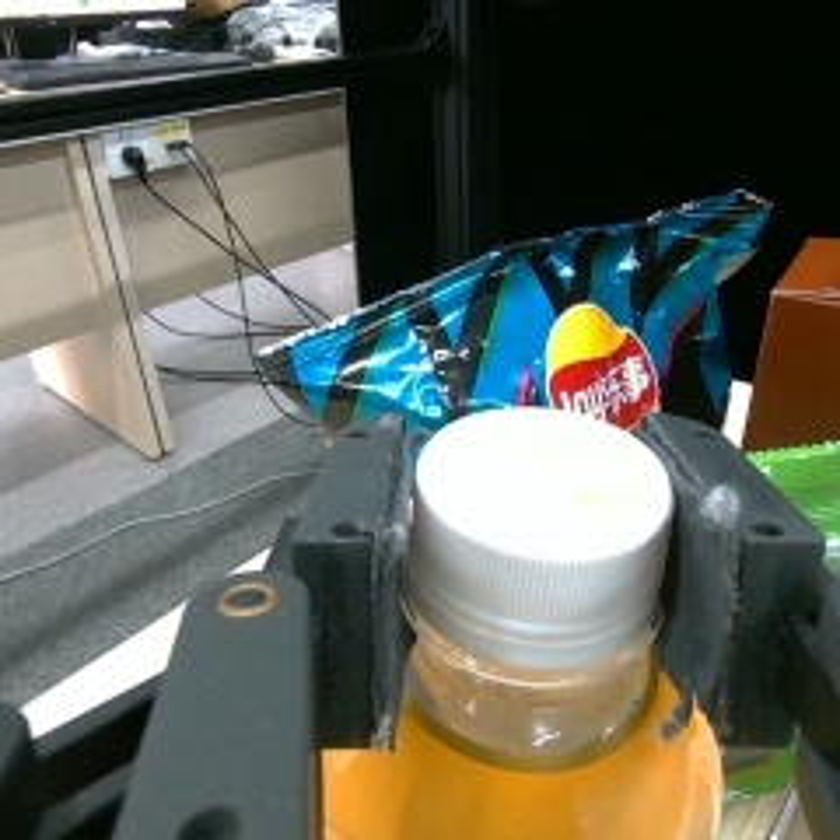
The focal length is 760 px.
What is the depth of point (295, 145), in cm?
160.8
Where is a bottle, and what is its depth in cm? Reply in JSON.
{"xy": [537, 754], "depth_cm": 7.5}
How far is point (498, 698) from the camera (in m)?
0.076
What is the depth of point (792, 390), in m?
0.223
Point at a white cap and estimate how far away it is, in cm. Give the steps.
Pixel: (540, 484)
Endpoints: (414, 525), (662, 551)
Apparent size = √((662 - 414)² + (551 - 525)²) = 249 px
Real size ≈ 2.5 cm
Depth = focal length · real size / apparent size = 760 · 2.5 / 249 = 7.6 cm
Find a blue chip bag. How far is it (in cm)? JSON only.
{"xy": [561, 323], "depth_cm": 22.4}
